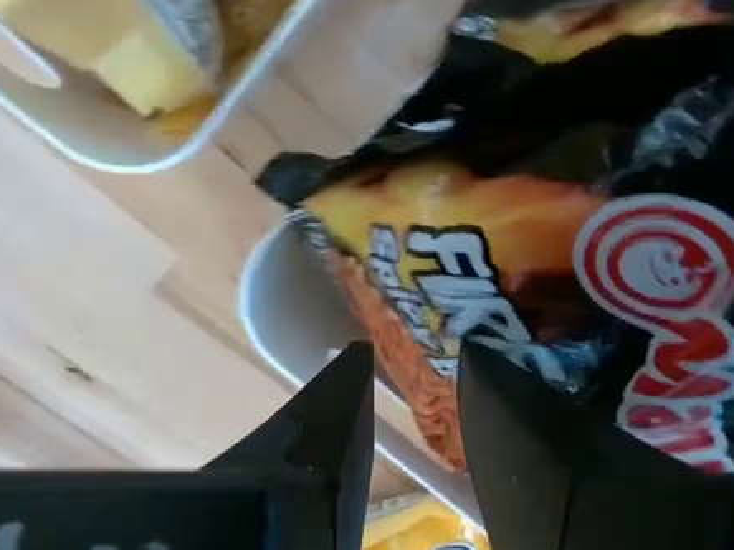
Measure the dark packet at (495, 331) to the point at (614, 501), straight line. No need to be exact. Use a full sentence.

The actual distance between the dark packet at (495, 331) and the point at (614, 501) is close to 5 cm.

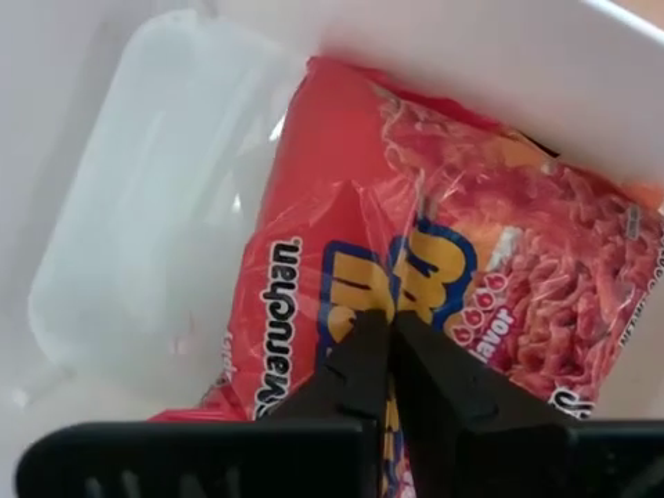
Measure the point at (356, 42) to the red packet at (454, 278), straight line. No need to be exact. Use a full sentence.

The actual distance between the point at (356, 42) and the red packet at (454, 278) is close to 7 cm.

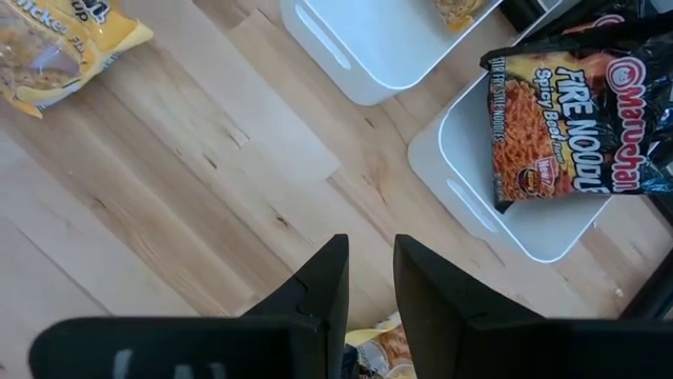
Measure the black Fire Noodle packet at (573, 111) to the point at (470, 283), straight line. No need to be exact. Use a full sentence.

The actual distance between the black Fire Noodle packet at (573, 111) and the point at (470, 283) is close to 24 cm.

